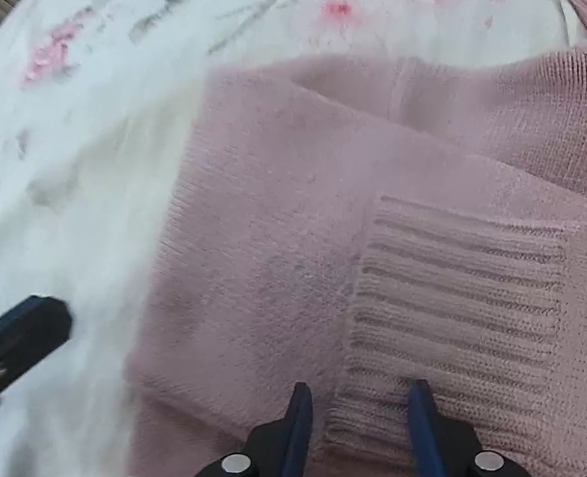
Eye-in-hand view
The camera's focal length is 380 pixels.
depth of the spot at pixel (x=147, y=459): 13.5 cm
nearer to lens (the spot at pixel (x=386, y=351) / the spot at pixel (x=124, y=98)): the spot at pixel (x=386, y=351)
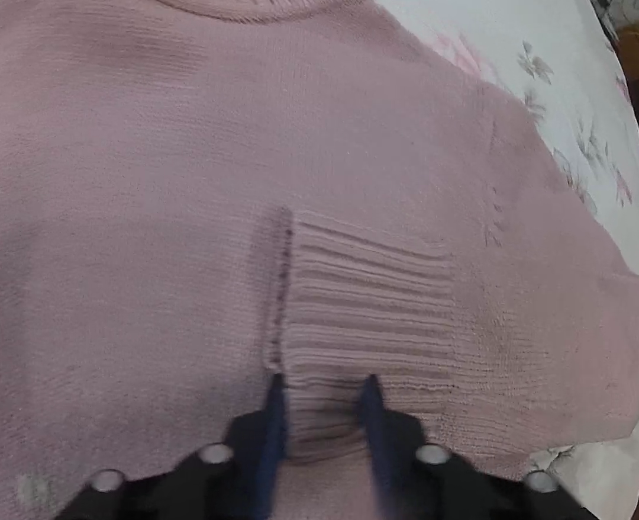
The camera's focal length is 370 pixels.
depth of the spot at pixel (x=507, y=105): 18.3 cm
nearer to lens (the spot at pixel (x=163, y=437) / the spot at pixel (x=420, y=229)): the spot at pixel (x=163, y=437)
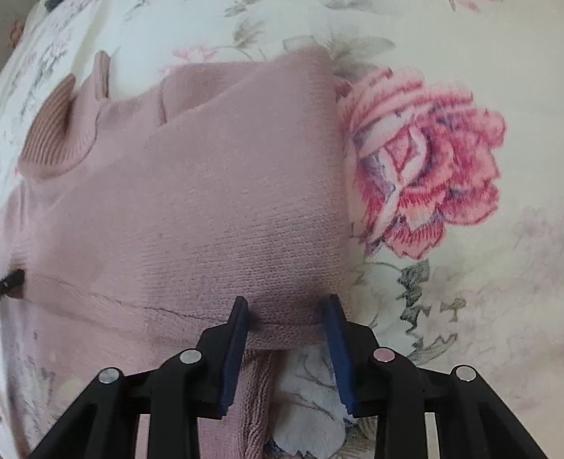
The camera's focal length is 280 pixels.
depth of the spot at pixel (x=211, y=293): 13.4 cm
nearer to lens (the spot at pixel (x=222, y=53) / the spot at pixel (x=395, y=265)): the spot at pixel (x=395, y=265)
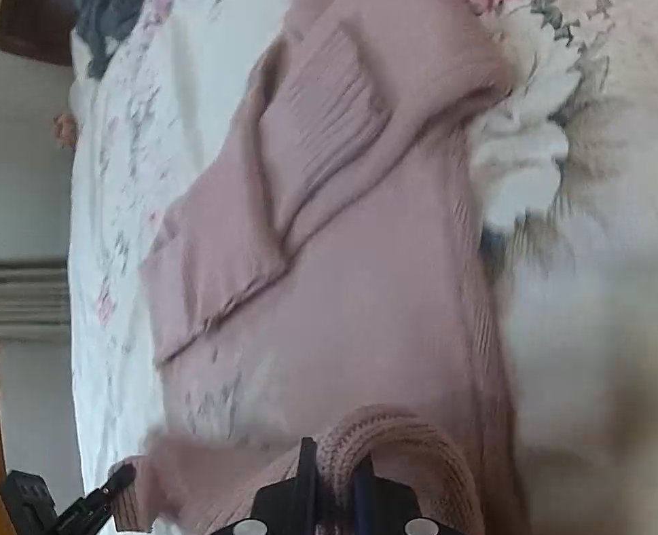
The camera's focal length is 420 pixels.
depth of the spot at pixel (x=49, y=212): 151.6 cm
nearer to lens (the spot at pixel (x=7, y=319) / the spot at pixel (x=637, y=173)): the spot at pixel (x=637, y=173)
